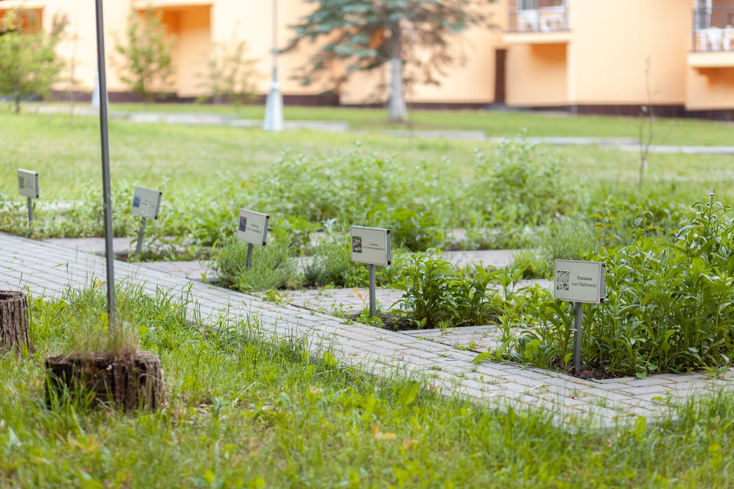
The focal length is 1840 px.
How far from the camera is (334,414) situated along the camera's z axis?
8.03 metres

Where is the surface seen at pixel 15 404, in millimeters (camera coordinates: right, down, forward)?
(-1467, 668, 7699)

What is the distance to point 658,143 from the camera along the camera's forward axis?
1959 inches

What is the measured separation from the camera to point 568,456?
7.26m

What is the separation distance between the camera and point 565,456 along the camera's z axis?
7.01 metres

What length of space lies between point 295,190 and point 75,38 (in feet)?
69.3

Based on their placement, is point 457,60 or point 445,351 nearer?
point 445,351

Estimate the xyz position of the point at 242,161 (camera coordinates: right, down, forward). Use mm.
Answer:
(-2376, -1581, 35281)

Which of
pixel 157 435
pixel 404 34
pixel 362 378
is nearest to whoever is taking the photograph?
pixel 157 435

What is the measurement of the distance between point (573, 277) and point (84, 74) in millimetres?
68794

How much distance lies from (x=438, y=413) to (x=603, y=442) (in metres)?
0.88

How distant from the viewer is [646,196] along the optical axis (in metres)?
20.8

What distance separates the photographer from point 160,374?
317 inches

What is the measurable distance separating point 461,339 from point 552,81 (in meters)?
66.3

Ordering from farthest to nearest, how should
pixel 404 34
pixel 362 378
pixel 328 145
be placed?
1. pixel 404 34
2. pixel 328 145
3. pixel 362 378

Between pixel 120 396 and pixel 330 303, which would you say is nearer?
pixel 120 396

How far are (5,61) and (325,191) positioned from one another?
3031cm

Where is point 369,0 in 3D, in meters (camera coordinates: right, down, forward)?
(0.09, -8.41, 63.62)

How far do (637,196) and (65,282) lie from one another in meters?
8.73

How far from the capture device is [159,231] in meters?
17.2

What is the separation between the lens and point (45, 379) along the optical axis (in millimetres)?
8500

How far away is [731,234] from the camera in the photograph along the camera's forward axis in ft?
34.9

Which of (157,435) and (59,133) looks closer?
(157,435)
